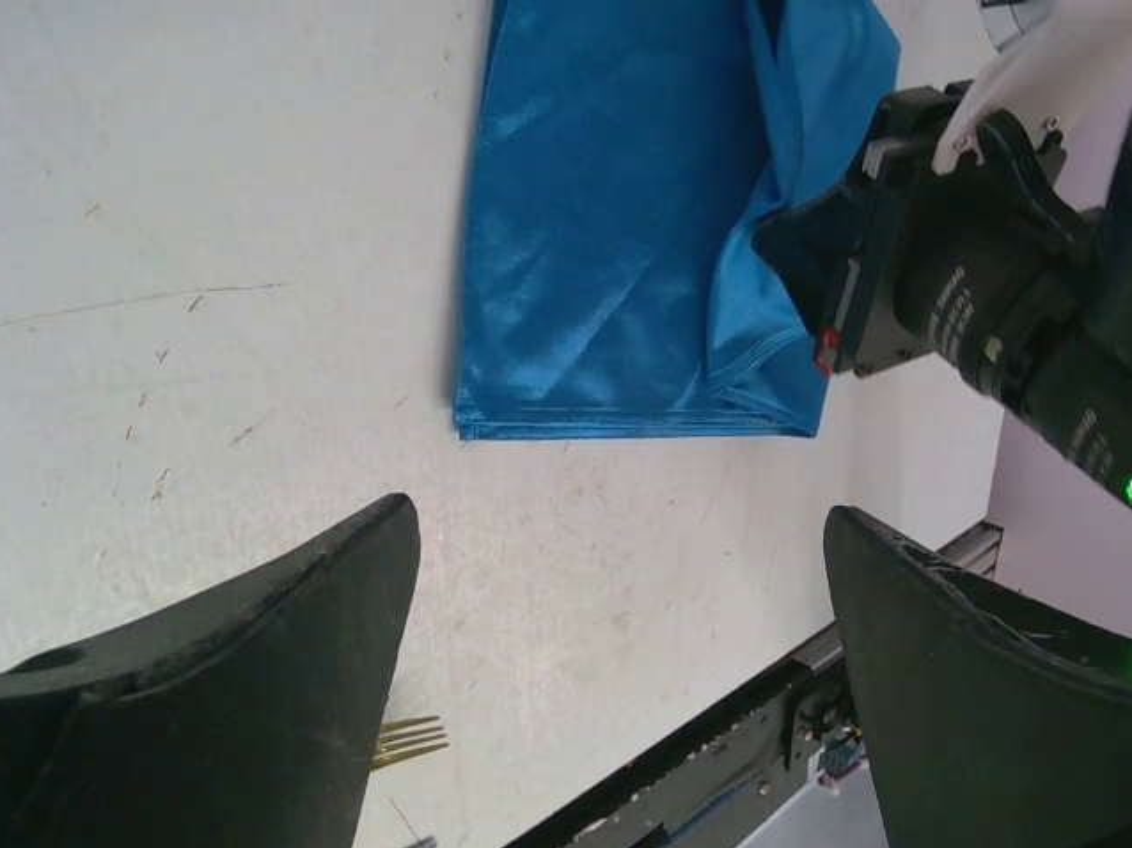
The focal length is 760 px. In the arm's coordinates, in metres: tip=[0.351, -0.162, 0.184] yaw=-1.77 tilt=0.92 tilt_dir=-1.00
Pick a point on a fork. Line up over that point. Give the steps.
Fork: at (408, 737)
Going straight down, the gripper lands at: (282, 378)
Offset right in the image ≈ 0.032 m
Offset up in the image ≈ -0.168 m
Image right, in the arm's axes = (cos(yaw), sin(yaw)) = (cos(-1.77), sin(-1.77)) = (-0.198, -0.980)
Image up, in the arm's axes = (-sin(yaw), cos(yaw)) = (0.980, -0.198)
Move = offset right × image right + offset up × image up = 0.032 × (-0.198, -0.980) + (-0.168) × (0.980, -0.198) = (-0.171, 0.002) m
Target = tip + move = (0.351, -0.162) + (-0.171, 0.002) = (0.180, -0.160) m
Length of the move = √((-0.171)² + 0.002²) = 0.171 m
Lined up to begin with (within 0.02 m)? 0.171 ≥ 0.02, so no
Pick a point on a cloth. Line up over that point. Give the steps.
Cloth: at (675, 114)
Going straight down, the gripper lands at: (282, 378)
Offset right in the image ≈ 0.199 m
Offset up in the image ≈ 0.099 m
Image right, in the arm's axes = (cos(yaw), sin(yaw)) = (cos(-1.77), sin(-1.77)) = (-0.198, -0.980)
Image up, in the arm's axes = (-sin(yaw), cos(yaw)) = (0.980, -0.198)
Move = offset right × image right + offset up × image up = 0.199 × (-0.198, -0.980) + 0.099 × (0.980, -0.198) = (0.058, -0.215) m
Target = tip + move = (0.351, -0.162) + (0.058, -0.215) = (0.409, -0.377) m
Length of the move = √(0.058² + (-0.215)²) = 0.223 m
Lined up to begin with (within 0.02 m)? 0.223 ≥ 0.02, so no
